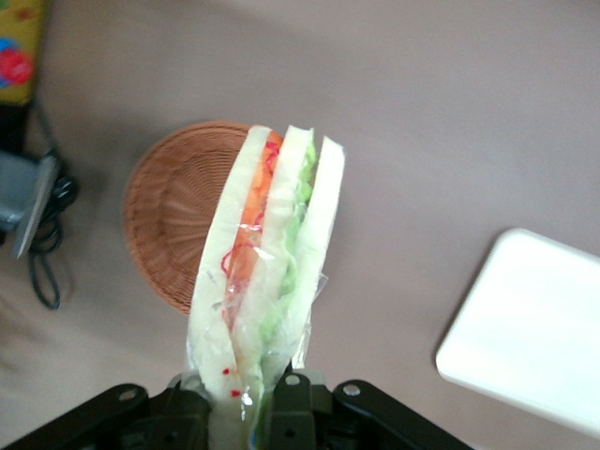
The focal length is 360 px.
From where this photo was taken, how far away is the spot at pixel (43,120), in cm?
54.6 cm
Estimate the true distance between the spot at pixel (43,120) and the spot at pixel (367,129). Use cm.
48.5 cm
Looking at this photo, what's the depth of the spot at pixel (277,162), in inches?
5.5 in
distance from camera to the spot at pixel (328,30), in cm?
49.6 cm
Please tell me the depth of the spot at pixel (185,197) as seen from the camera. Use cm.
54.4 cm
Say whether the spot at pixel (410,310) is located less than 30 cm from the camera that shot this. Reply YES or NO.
NO
